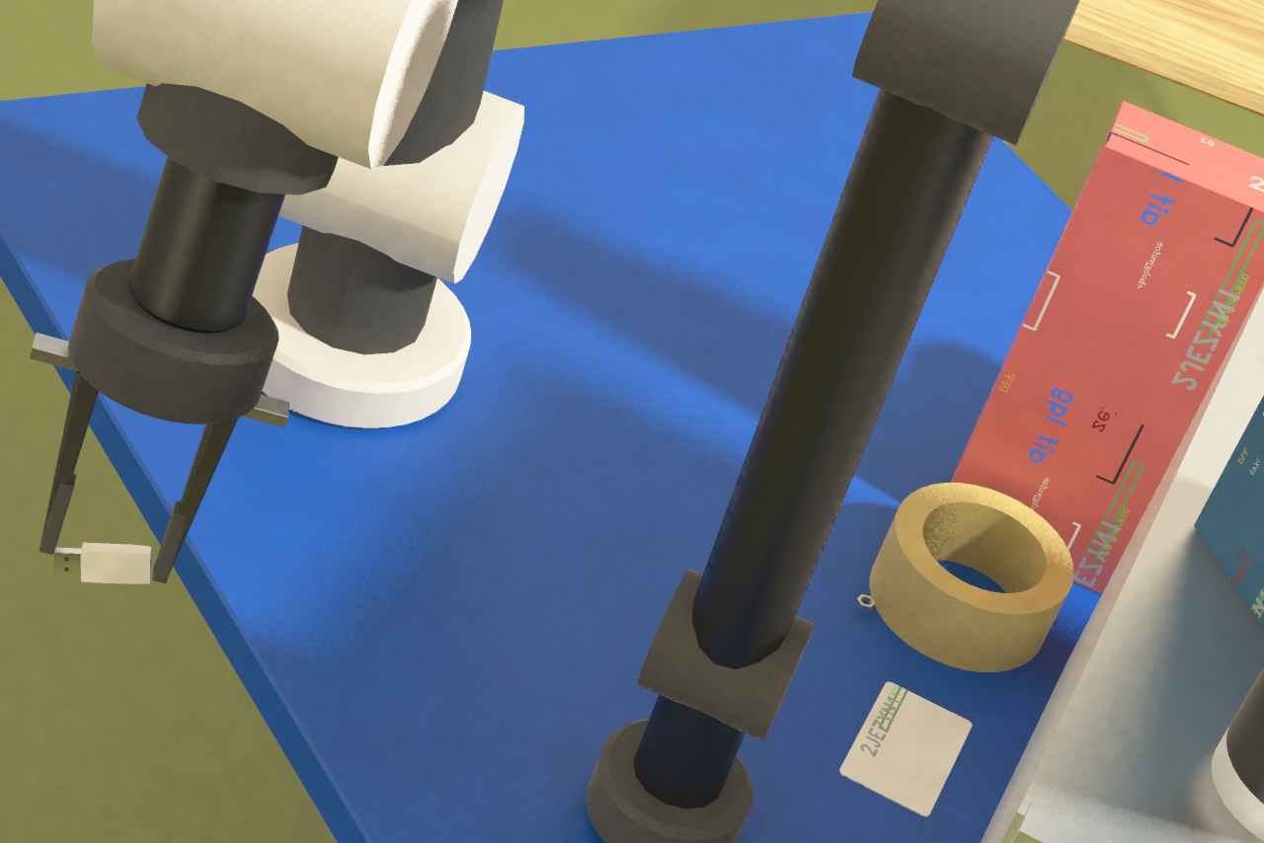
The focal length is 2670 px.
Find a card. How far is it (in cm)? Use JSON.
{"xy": [906, 748], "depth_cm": 147.7}
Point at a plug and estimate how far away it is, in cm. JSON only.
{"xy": [105, 563], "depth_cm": 118.6}
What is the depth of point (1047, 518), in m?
1.607
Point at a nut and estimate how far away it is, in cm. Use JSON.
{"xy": [867, 604], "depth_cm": 156.1}
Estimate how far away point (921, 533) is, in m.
1.547
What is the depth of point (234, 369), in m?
1.110
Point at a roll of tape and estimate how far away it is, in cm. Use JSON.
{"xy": [960, 608], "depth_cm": 151.4}
